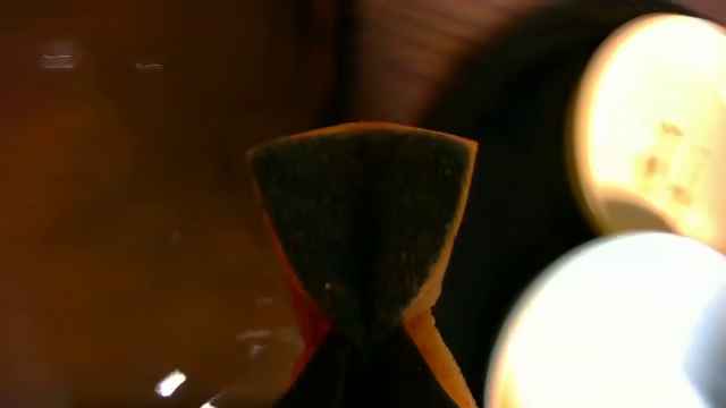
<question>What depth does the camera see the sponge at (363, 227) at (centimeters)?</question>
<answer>8.5 cm from the camera.</answer>
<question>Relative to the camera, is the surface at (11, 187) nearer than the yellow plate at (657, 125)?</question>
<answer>Yes.</answer>
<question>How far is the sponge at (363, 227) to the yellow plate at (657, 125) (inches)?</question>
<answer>~11.0 in</answer>
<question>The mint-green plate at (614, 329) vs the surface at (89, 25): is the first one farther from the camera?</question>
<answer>Yes.</answer>
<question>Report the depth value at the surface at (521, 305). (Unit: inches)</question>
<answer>Estimated at 8.7 in.</answer>
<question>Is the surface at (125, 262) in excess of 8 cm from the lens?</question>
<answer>Yes.</answer>
